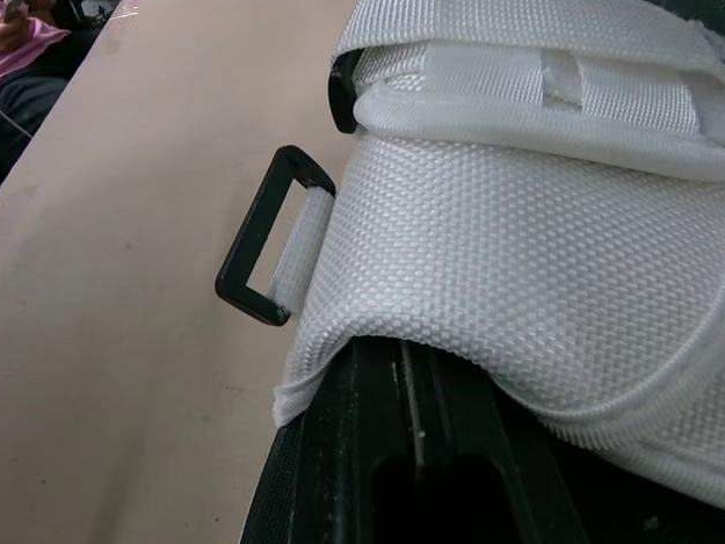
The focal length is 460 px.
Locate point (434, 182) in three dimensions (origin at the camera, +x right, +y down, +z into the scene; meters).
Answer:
(0.011, -0.014, 0.070)

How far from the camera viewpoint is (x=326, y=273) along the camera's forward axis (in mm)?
73

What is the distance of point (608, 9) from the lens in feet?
0.262

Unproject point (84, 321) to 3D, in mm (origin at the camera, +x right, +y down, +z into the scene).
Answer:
(-94, 17, 153)

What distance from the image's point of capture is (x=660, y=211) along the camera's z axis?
0.072 meters

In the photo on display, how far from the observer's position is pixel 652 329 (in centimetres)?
6.3

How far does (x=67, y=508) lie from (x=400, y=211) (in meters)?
0.113

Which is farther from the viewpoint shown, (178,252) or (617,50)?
(178,252)

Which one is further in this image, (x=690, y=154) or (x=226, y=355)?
(x=226, y=355)

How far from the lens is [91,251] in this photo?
17.7 cm

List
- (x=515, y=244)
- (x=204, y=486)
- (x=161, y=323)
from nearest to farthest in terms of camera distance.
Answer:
(x=515, y=244), (x=204, y=486), (x=161, y=323)

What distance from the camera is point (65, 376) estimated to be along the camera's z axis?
0.455 ft

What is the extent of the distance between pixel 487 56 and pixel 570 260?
1.45 inches

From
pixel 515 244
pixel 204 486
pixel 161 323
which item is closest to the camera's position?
pixel 515 244

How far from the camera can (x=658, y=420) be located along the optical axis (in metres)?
0.063

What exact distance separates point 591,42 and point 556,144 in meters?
0.023

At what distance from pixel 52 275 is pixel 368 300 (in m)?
0.161

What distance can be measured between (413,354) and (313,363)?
0.016 meters

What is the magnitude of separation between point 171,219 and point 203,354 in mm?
70

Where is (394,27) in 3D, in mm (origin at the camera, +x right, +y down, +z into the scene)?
(6, -42, 78)

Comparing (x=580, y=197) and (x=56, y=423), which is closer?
(x=580, y=197)

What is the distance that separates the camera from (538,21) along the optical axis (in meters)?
0.078

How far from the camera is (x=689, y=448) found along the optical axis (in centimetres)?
6.4
